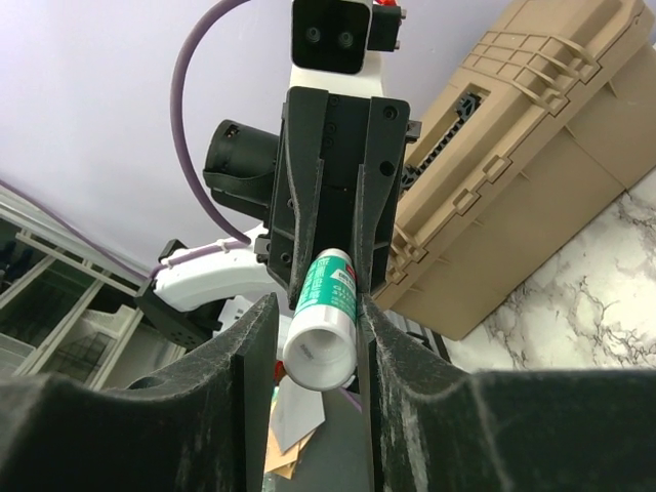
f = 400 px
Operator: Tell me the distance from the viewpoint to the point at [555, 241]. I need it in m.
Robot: approximately 0.53 m
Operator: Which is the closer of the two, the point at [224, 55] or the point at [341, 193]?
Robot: the point at [341, 193]
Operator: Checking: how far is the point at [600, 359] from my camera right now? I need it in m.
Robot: approximately 0.42 m
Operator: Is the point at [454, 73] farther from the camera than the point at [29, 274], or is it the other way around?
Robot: the point at [29, 274]
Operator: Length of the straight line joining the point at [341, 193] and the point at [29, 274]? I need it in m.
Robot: approximately 2.92 m
